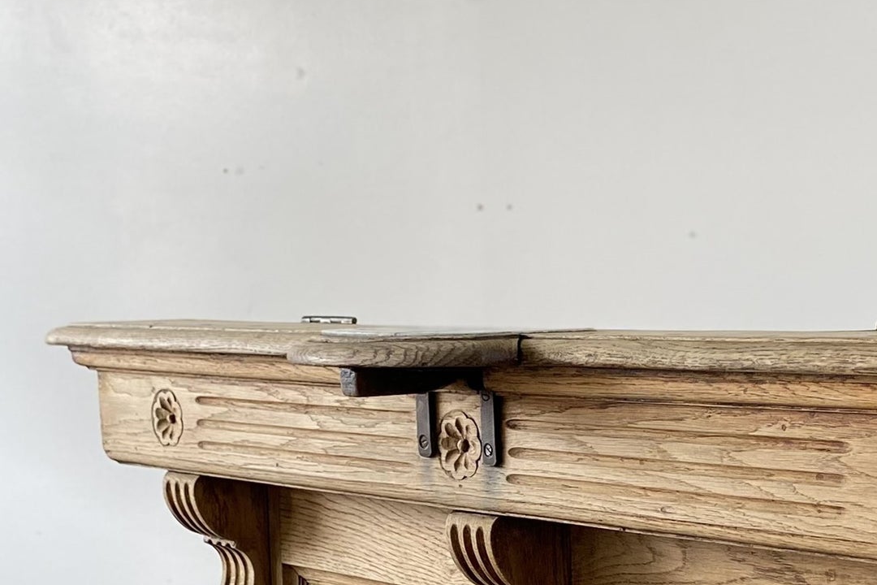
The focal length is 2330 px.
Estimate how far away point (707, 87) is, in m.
2.809
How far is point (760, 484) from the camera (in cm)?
182.2
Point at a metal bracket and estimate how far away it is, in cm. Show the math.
Pixel: (428, 401)
Endpoints: (340, 368), (500, 430)
Apparent size = √((500 - 340)² + (430 - 368)²) = 172 px
Real size ≈ 14.4 cm
Depth = focal length · real size / apparent size = 2330 · 14.4 / 172 = 195.1 cm
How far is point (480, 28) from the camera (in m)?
3.077
